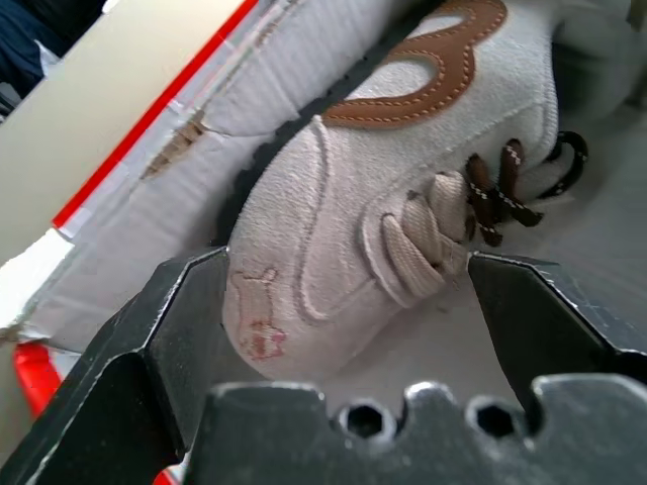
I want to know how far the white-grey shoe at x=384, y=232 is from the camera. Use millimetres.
approx. 115mm
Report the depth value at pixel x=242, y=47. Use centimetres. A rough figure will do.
approx. 12cm
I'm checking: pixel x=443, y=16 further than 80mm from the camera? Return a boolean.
true
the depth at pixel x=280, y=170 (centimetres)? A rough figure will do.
approx. 12cm
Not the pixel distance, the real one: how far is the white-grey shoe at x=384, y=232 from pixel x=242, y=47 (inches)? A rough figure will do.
approx. 3in
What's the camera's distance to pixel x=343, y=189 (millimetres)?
approx. 116mm
